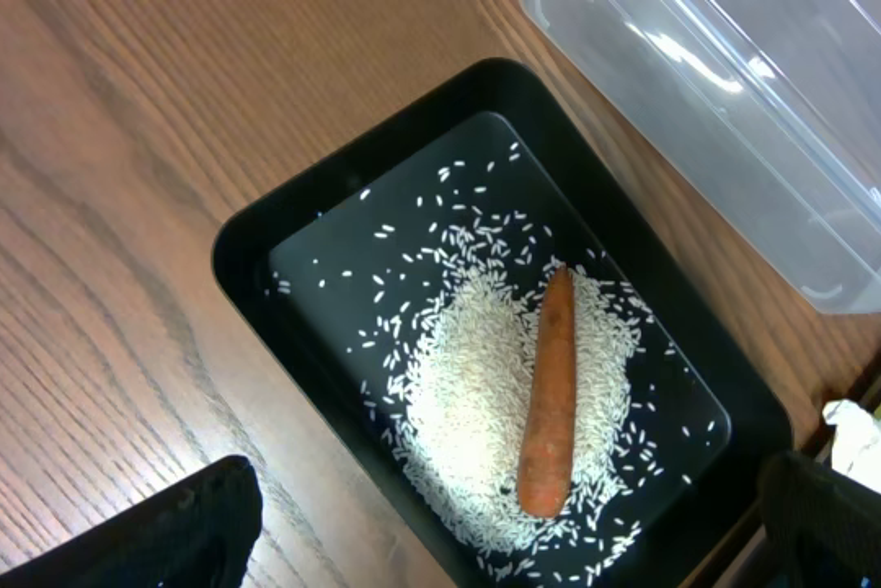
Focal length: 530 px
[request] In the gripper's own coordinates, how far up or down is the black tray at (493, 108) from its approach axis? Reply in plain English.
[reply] Shift 34mm up to line up.
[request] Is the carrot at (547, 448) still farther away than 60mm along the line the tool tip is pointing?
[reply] Yep
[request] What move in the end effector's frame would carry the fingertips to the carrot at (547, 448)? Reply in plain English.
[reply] Move the gripper 21mm right, 112mm down and 133mm forward.
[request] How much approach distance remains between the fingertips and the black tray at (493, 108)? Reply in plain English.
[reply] About 249mm, forward only.
